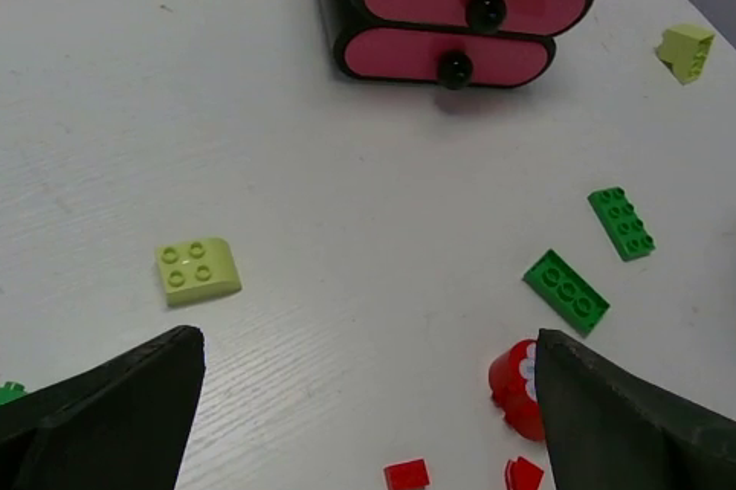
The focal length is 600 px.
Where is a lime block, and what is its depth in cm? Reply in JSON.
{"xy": [197, 270], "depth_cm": 36.6}
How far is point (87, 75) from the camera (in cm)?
42.6
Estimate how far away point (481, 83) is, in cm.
52.6
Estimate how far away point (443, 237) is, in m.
0.45
